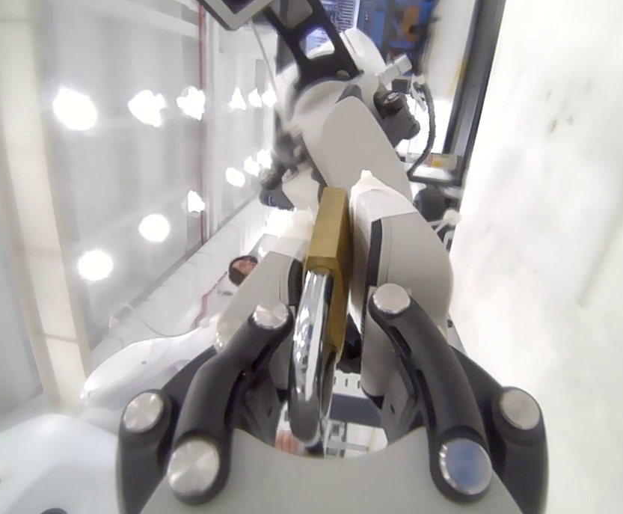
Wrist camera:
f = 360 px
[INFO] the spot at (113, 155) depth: 13.3ft
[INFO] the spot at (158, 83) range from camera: 14.6ft
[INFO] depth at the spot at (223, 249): 19.6ft
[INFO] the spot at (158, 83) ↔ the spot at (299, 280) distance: 17.2ft
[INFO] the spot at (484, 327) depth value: 1.3ft
